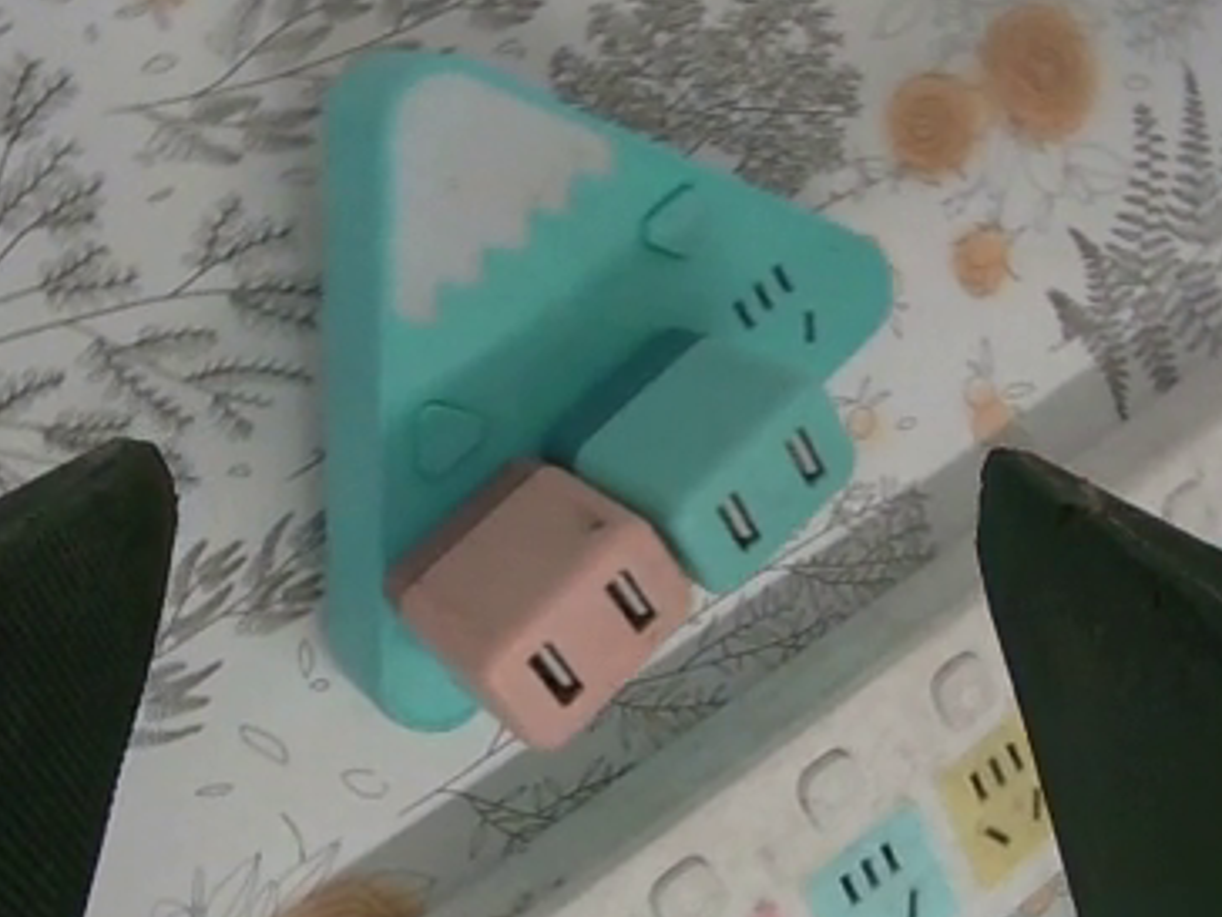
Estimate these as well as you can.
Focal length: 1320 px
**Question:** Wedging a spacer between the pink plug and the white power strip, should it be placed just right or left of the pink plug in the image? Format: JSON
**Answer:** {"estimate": "right"}

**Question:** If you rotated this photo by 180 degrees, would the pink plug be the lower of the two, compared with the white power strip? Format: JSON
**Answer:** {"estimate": "yes"}

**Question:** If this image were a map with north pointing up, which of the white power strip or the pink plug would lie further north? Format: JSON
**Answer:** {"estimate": "the pink plug"}

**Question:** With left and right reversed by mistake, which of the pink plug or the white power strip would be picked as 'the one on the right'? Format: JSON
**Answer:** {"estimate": "the pink plug"}

